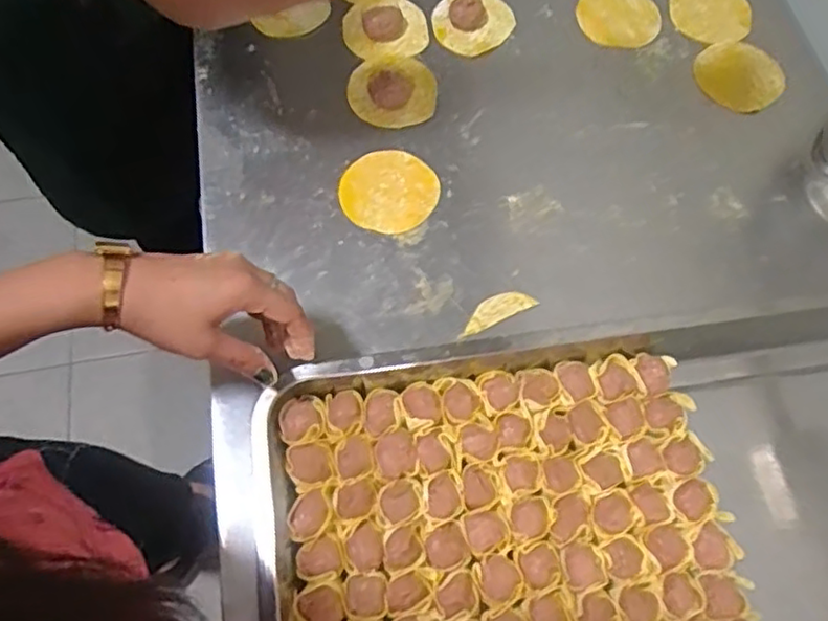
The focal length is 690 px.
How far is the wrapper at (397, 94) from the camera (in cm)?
65.0
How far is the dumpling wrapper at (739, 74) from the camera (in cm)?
67.2
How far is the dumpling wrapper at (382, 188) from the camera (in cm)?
60.8
